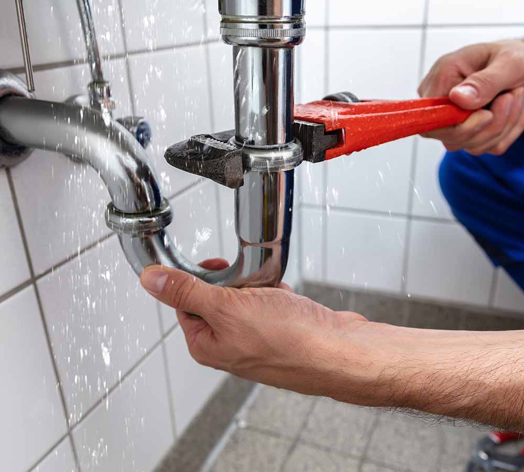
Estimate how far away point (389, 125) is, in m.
0.37
